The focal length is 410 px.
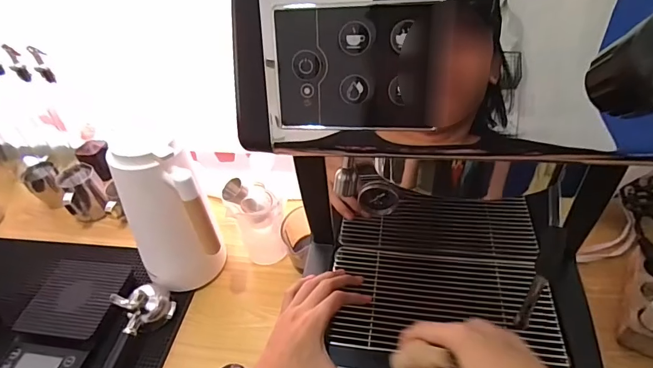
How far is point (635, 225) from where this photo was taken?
0.651 m

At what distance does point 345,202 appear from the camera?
0.564 m

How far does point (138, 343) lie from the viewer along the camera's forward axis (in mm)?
573

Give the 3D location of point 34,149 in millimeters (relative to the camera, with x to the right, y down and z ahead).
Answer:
(-634, -75, 881)

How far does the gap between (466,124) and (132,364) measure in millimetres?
533

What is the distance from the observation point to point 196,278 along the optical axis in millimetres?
652

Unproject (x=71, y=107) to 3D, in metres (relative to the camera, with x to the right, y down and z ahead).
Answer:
(-0.518, -0.154, 0.827)

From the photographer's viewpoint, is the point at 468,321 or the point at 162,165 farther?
the point at 162,165

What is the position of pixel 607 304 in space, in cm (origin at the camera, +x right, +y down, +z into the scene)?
(39.1, 16.8, 58.0)

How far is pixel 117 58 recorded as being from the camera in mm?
859

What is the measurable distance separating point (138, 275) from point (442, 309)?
47.6 centimetres

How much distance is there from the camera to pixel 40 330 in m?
0.581

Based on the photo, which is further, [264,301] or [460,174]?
[264,301]

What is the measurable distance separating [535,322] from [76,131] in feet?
2.913

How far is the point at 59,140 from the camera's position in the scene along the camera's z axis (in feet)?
2.839

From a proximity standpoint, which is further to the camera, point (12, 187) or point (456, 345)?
point (12, 187)

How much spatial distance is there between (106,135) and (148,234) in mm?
403

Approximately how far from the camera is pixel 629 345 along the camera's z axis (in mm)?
538

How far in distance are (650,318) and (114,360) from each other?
68.8cm

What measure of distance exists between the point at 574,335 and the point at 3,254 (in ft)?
3.055

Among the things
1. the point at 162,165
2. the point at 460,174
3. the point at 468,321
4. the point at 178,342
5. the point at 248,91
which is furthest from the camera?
the point at 178,342

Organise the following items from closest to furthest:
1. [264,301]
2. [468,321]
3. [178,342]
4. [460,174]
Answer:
[460,174] < [468,321] < [178,342] < [264,301]

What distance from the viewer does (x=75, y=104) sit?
0.828 meters
